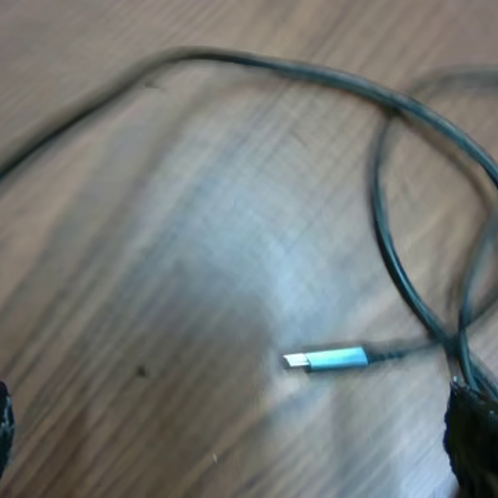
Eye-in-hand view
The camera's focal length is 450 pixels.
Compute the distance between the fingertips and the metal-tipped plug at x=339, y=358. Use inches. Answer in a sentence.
The metal-tipped plug at x=339, y=358 is 3.7 in away.
